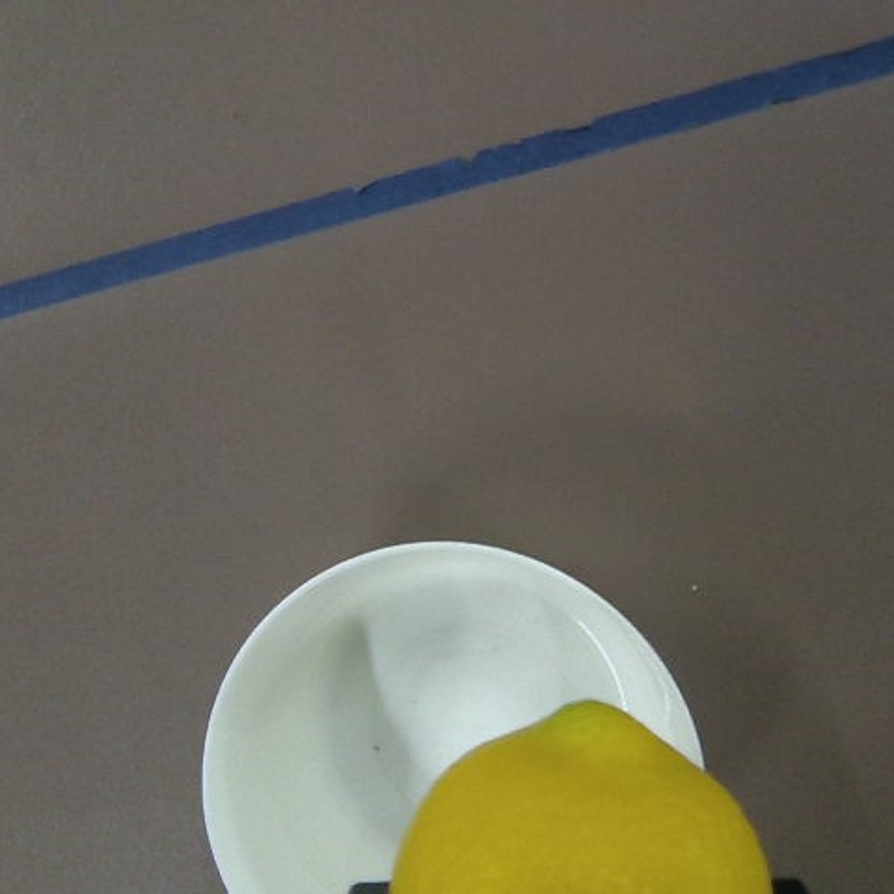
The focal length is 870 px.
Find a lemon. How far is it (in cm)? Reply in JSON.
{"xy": [578, 801], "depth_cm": 13.8}
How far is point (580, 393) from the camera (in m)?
0.24
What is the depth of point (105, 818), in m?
0.26
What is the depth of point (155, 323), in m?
0.26
